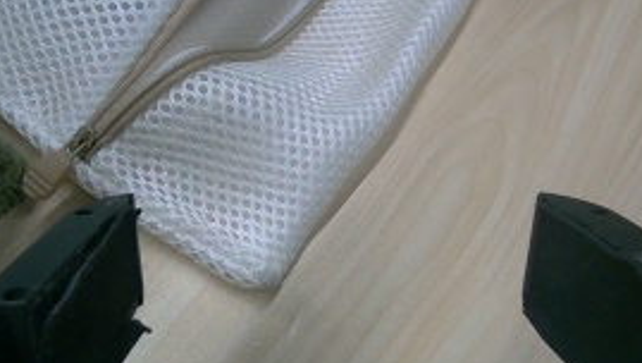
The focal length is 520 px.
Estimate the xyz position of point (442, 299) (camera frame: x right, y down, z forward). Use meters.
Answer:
(0.038, 0.038, 0.166)

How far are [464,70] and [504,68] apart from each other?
0.67 inches

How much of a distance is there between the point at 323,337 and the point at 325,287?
1.6 cm

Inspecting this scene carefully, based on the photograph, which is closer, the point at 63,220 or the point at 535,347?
the point at 63,220

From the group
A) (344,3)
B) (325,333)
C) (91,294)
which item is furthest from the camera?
(344,3)

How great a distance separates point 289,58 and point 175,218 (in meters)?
0.074

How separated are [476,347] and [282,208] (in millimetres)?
73

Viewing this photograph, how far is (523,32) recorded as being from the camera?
0.725ft

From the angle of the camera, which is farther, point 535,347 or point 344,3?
point 344,3

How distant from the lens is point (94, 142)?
0.167m

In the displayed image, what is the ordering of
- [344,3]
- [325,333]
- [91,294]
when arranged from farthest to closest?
1. [344,3]
2. [325,333]
3. [91,294]

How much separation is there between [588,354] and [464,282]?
8.8 cm

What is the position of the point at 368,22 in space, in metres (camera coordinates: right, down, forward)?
(0.019, -0.063, 0.207)

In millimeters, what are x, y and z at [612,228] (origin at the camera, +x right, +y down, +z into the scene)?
(45, 7, 83)

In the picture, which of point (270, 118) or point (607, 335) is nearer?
point (607, 335)

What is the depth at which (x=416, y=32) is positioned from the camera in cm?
20.0

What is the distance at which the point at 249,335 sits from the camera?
6.11 inches

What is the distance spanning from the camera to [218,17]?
0.630ft

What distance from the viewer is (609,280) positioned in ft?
0.252

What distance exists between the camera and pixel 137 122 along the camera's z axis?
0.551 feet

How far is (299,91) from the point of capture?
182 mm

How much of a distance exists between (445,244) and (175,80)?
4.12 inches

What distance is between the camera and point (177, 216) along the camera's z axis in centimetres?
16.2
